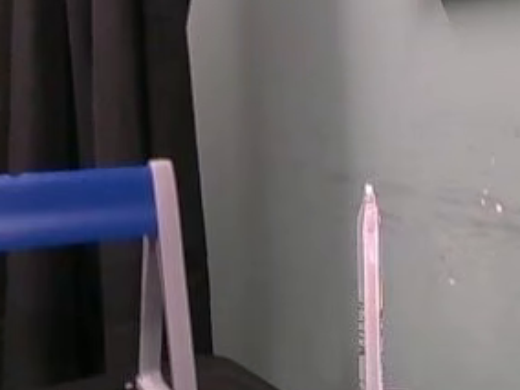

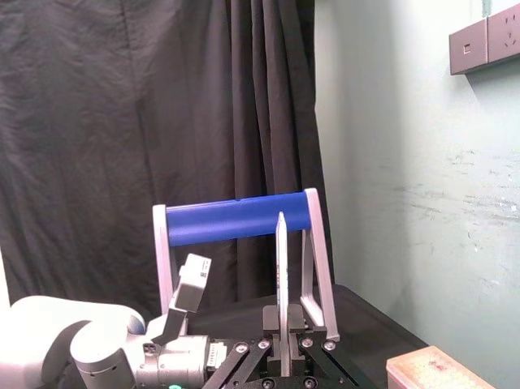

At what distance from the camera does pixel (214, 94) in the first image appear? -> 152.2 cm.
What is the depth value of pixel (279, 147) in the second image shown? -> 91.9 cm.
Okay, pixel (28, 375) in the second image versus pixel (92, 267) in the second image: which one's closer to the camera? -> Pixel (28, 375) in the second image.
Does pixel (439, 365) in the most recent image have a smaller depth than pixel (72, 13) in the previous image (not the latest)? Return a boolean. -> True
